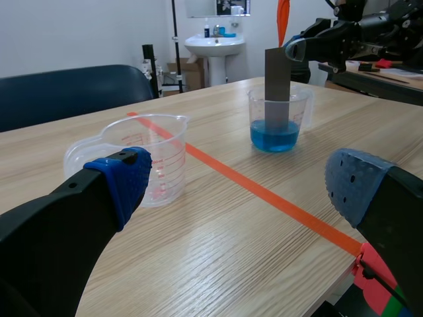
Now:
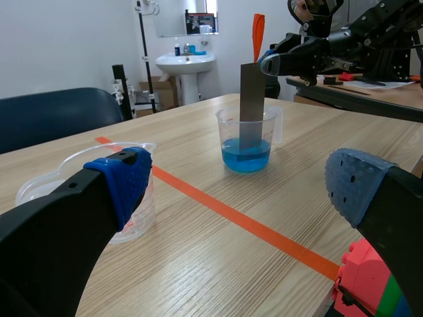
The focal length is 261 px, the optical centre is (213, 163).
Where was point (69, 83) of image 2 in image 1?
[100, 61]
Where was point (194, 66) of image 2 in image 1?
[223, 48]
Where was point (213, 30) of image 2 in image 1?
[245, 12]
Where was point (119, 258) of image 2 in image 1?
[151, 220]
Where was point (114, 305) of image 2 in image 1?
[147, 259]
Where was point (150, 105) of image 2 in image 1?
[177, 87]
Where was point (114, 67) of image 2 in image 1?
[143, 46]
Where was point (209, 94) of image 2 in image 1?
[237, 77]
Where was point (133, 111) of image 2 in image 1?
[160, 92]
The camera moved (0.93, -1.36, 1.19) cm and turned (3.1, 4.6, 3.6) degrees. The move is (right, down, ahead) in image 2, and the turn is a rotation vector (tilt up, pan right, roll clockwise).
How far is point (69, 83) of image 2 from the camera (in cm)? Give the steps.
Same point in image 1: (100, 61)
Lens distortion: small
Corrected for the turn = (100, 61) rotated by (-3.1, -4.6, -3.6) degrees = (71, 81)
Disparity in x = 71 − 69 = 2 px, too small to triangulate
Depth by eye ≈ 193.5 cm
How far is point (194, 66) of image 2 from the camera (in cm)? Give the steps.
Same point in image 1: (223, 48)
Lens distortion: small
Corrected for the turn = (223, 48) rotated by (-3.1, -4.6, -3.6) degrees = (195, 65)
Disparity in x = 195 − 194 = 1 px, too small to triangulate
Depth by eye ≈ 213.5 cm
